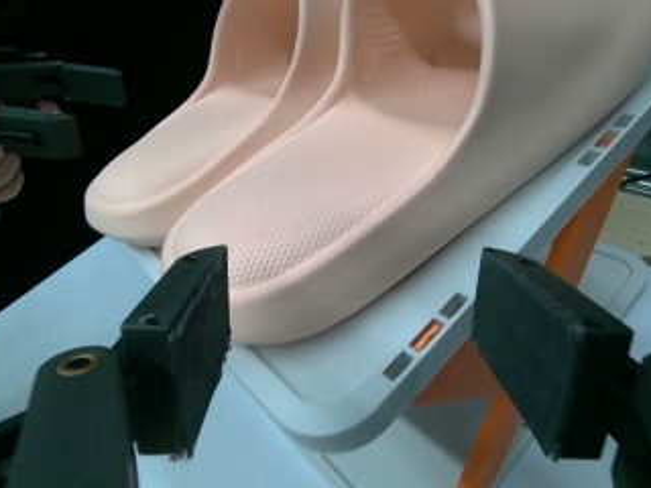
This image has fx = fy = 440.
- What is the depth value of pixel (446, 255)?
- About 0.157m.
- Depth of pixel (275, 131) from the viewer?
- About 0.214m.
- Using depth, how far is pixel (497, 141) from pixel (141, 295)?
- About 0.429m.
- What's the range from the camera to pixel (418, 308)?
- About 0.144m.
- Looking at this photo, is pixel (161, 430) farther from the camera than pixel (141, 295)?
- No.
